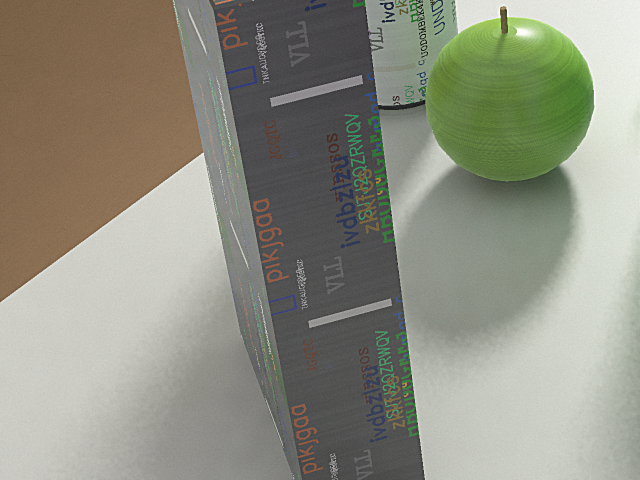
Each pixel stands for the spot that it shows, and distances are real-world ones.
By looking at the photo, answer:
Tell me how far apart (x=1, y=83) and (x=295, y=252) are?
184.7 cm

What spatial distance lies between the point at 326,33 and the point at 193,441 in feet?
0.598

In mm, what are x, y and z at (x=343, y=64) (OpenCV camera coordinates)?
(6, -44, 417)

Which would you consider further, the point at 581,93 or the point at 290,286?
the point at 581,93

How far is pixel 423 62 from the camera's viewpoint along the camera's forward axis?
2.198 ft

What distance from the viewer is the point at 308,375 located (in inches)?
18.61

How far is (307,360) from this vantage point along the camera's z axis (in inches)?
18.48

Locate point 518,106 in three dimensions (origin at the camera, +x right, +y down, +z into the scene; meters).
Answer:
(0.072, -0.048, 0.597)

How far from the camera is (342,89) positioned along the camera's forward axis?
42.1 cm

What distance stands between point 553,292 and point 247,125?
195 millimetres

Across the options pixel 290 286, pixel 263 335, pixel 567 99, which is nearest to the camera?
pixel 290 286

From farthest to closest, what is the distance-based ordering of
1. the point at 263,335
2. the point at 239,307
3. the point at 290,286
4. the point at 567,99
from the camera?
the point at 567,99, the point at 239,307, the point at 263,335, the point at 290,286

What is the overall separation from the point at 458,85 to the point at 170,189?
0.422 ft

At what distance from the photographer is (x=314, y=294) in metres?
0.457

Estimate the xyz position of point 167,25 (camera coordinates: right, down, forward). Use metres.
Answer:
(-0.212, -0.298, 2.301)

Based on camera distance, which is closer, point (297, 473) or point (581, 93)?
point (297, 473)

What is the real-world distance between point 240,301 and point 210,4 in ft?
0.538

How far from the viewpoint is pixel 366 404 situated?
48.5cm

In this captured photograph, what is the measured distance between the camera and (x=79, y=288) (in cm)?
61.7

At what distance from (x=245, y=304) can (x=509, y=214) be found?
0.134 metres

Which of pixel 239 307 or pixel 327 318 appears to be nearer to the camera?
pixel 327 318

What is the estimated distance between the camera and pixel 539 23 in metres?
0.619

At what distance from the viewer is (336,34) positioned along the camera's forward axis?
41.2 centimetres
